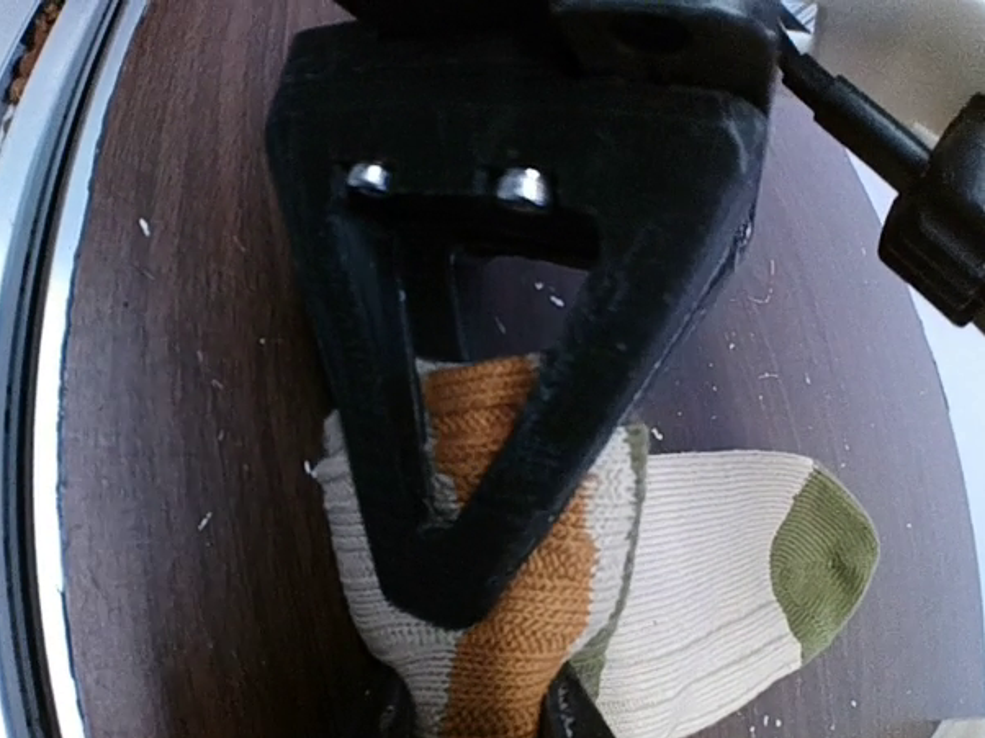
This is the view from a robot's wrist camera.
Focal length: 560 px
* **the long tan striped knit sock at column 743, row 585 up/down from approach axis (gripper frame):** down 2.6 centimeters
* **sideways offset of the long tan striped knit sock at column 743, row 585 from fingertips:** right 8.2 centimeters
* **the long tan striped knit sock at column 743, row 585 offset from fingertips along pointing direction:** 4.9 centimeters
